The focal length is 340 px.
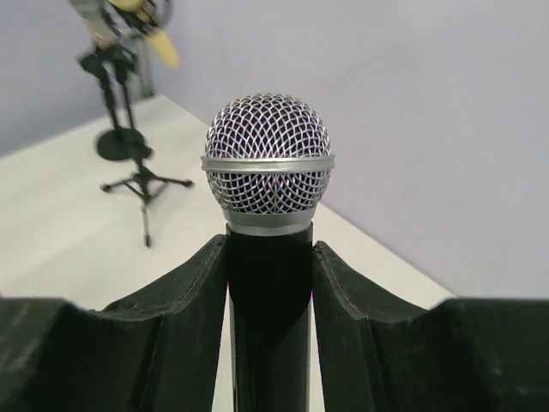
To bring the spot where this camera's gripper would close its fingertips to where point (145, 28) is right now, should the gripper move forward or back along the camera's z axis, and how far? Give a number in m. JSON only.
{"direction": "forward", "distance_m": 0.311}

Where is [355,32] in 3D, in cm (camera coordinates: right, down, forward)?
(12.4, -26.9, 51.8)

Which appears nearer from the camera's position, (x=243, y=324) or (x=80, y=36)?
(x=243, y=324)

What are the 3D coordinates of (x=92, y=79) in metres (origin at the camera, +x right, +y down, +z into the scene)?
(-0.453, -0.311, 0.822)

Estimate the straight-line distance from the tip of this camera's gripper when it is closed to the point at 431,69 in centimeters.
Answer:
45.0

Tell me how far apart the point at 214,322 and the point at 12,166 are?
2.639 ft

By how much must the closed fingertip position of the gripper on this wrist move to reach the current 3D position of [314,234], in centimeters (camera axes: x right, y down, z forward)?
(8.3, 4.3, 55.1)

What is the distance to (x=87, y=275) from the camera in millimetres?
566

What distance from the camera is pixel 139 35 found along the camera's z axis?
46.4 cm

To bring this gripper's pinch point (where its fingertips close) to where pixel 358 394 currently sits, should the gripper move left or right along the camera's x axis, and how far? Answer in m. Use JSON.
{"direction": "right", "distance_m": 0.019}

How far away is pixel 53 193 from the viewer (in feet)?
2.19

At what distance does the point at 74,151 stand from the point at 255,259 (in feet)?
2.56

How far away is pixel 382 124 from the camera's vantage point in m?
0.57

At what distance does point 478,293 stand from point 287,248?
64.8cm

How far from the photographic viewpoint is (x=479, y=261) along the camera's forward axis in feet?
1.94

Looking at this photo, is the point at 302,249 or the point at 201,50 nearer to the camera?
the point at 302,249

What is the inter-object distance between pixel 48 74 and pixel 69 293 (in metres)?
0.51

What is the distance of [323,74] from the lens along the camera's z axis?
1.942 feet

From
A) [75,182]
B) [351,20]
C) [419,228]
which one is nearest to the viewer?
[351,20]

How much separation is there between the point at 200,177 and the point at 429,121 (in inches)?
18.79

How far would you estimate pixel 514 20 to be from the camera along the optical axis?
392 millimetres

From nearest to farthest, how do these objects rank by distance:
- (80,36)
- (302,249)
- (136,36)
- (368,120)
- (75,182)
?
(302,249) < (136,36) < (368,120) < (75,182) < (80,36)

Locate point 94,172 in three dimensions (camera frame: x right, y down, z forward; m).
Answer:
(-0.388, -0.070, 0.716)

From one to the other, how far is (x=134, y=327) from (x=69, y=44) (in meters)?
0.90

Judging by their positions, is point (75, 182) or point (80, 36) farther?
point (80, 36)

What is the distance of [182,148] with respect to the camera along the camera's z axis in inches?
31.85

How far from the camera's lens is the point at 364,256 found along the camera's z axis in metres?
0.68
